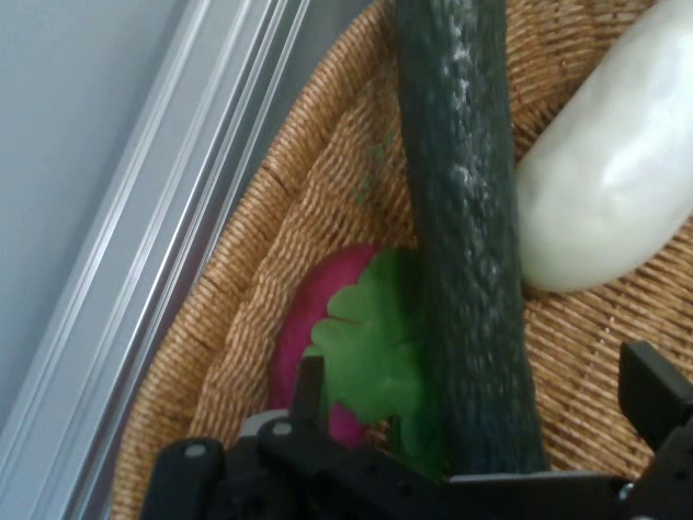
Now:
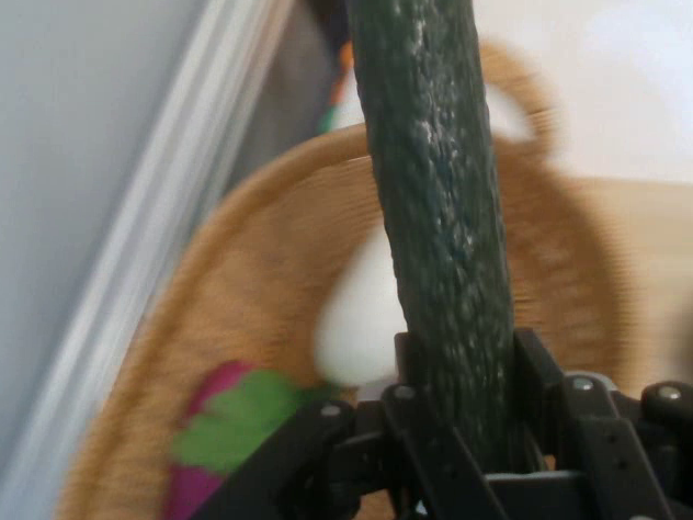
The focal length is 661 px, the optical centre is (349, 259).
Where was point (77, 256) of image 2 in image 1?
[119, 100]
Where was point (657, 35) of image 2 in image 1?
out of view
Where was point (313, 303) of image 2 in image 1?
hidden
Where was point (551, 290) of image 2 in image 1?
out of view
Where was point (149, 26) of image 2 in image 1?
out of view
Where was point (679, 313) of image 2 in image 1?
out of view
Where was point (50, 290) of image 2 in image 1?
[84, 141]
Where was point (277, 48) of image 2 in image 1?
out of view
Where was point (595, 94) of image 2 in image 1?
out of view
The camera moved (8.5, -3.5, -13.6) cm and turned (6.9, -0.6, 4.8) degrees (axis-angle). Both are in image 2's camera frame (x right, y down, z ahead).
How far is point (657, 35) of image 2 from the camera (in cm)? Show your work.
In image 1: out of view, so can't triangulate
Depth by eye ≈ 49.0 cm
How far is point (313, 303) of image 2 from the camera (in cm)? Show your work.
In image 1: hidden, so can't triangulate
Depth by eye ≈ 44.1 cm
